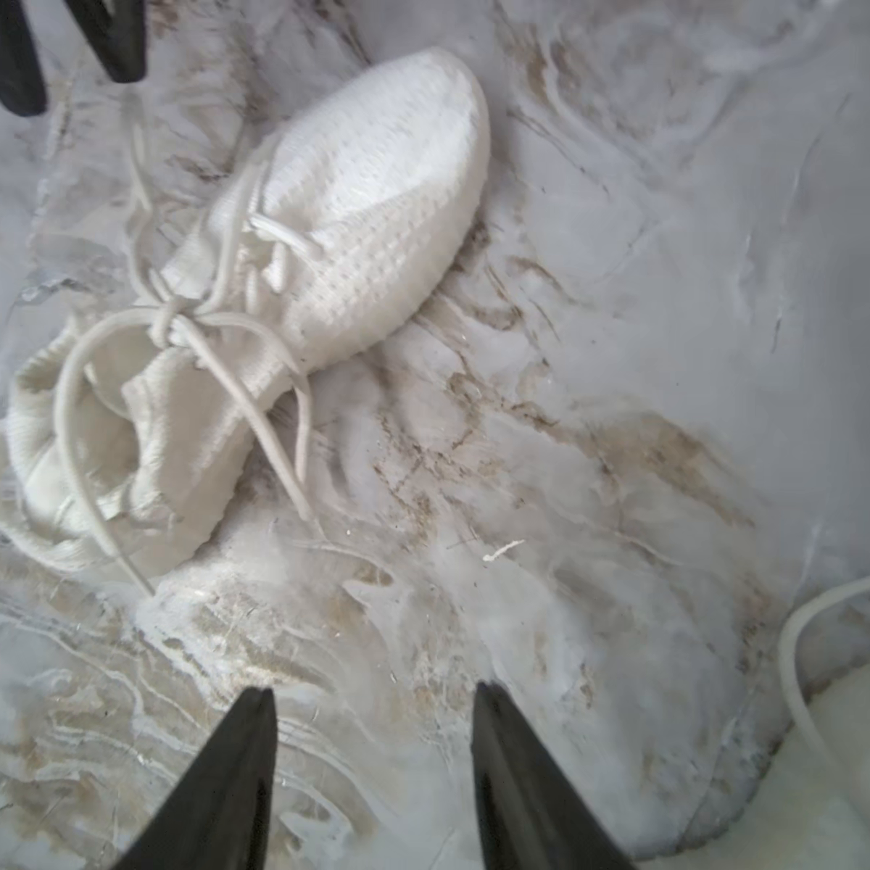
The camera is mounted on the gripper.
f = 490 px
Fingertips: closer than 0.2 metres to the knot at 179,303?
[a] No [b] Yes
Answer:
b
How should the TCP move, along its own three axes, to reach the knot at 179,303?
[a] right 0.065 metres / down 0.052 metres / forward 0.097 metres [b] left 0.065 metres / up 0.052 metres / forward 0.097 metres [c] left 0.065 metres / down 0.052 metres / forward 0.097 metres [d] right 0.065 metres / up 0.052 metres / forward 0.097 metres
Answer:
b
